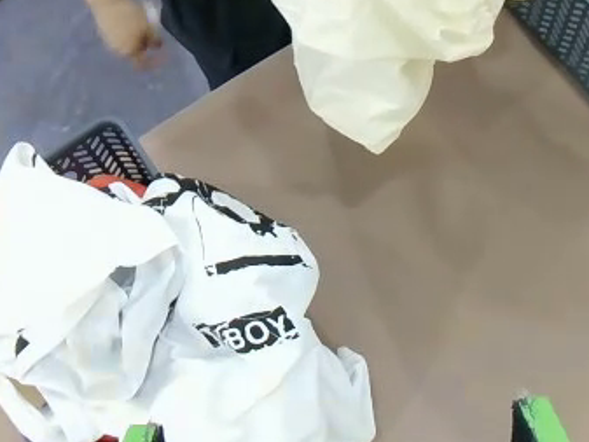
what is distance of the dark plastic basket at x=97, y=154 to the camera -> The distance from the camera to the dark plastic basket at x=97, y=154 is 23.1 in.
Estimate the distance between the camera and pixel x=205, y=414. -> Looking through the camera, pixel x=205, y=414 is about 17.3 in away.
What depth would a depth sensor at the camera report for pixel x=69, y=75? -> In camera coordinates, pixel x=69, y=75 has a depth of 71.9 in.
Pixel x=144, y=257: more than 7 in from the lens or not? Reply YES or NO. -> YES.
In this image, is pixel x=74, y=48 over 50 in away from the camera? Reply YES or NO. -> YES.
Find the real distance, not the image one, between pixel x=203, y=318 and the dark plastic basket at x=97, y=154. -> The distance of pixel x=203, y=318 from the dark plastic basket at x=97, y=154 is about 9.2 in.
distance camera pixel x=352, y=46 -> From the lens, pixel x=352, y=46 is about 15.8 in away.
is pixel x=203, y=318 closer than 37 in to the camera
Reply YES or NO. -> YES.
